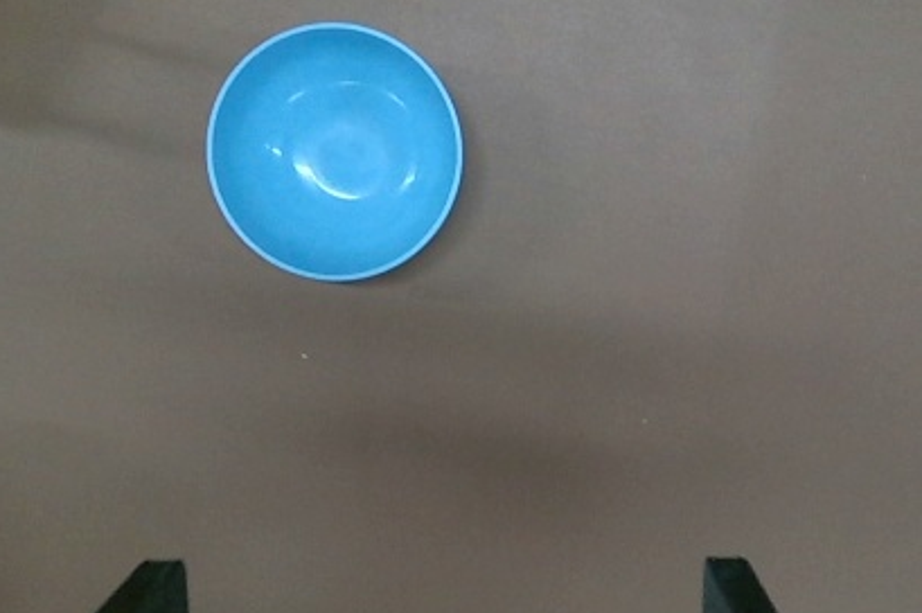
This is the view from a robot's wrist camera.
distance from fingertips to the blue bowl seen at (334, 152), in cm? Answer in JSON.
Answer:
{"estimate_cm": 36.5}
